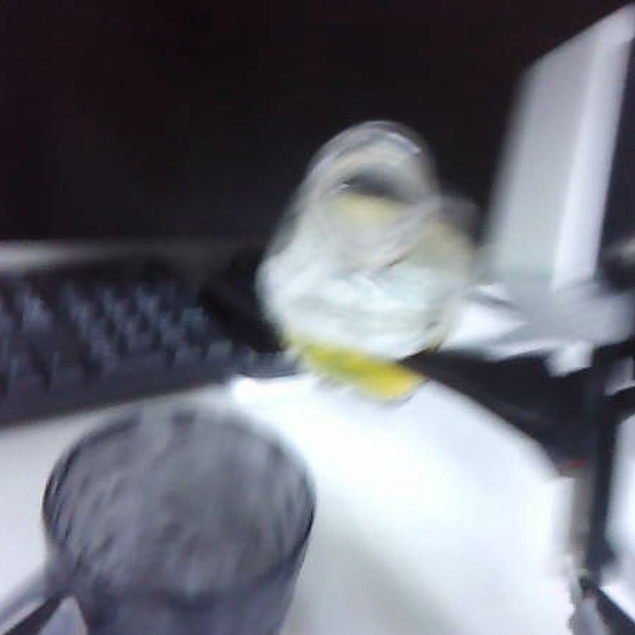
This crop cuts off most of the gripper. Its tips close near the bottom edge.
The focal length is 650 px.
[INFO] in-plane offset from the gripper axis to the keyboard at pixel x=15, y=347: 18 cm to the left and 8 cm down
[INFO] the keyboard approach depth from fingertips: 23 cm
